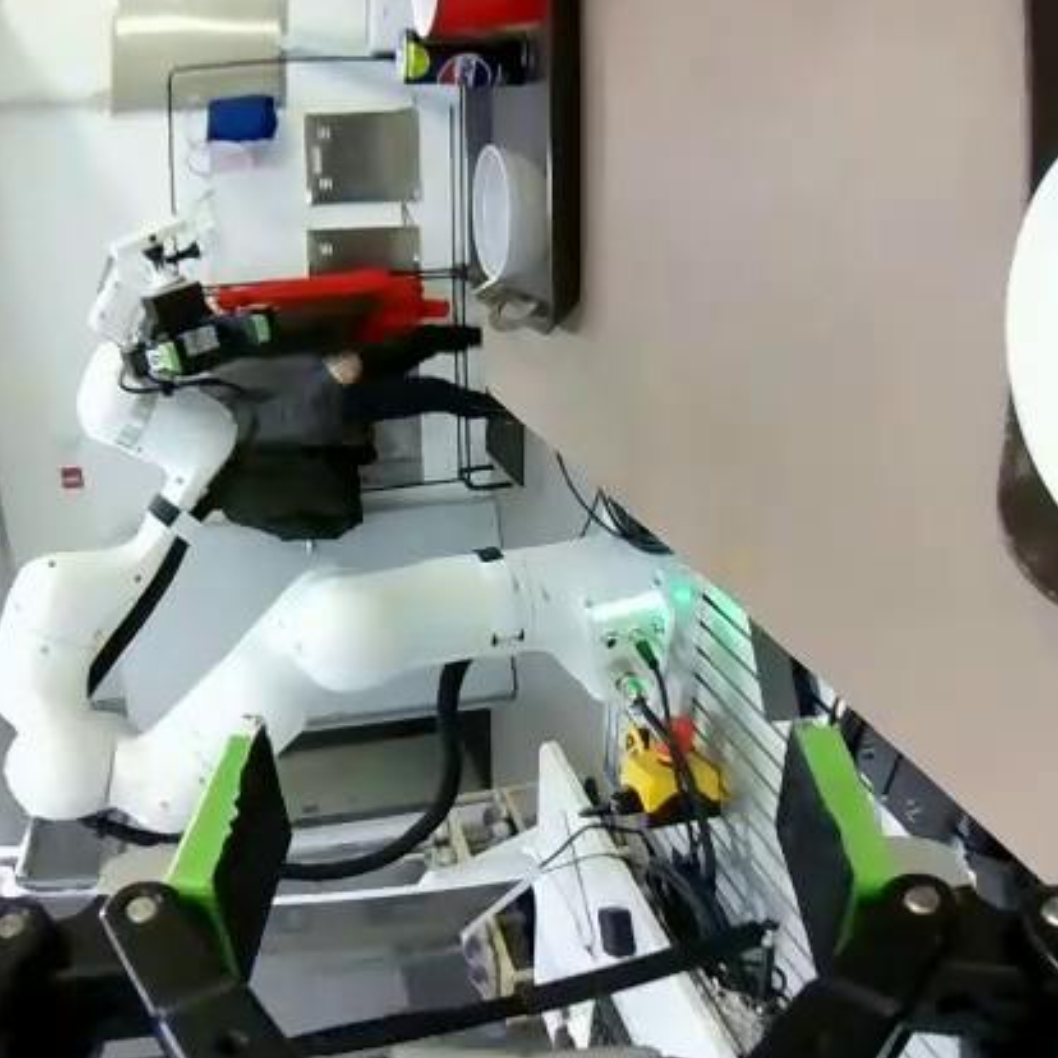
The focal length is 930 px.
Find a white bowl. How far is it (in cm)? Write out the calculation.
Pixel: (509, 182)
Edges: (509, 152), (509, 274)
Size in the image = 274 - 152 = 122 px
Physical size ≈ 10.2 cm
Depth = focal length × physical size / size in the image = 930 × 10.2 / 122 = 77.8 cm
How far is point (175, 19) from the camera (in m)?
4.16
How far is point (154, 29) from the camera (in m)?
4.16
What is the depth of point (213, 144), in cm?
436.1
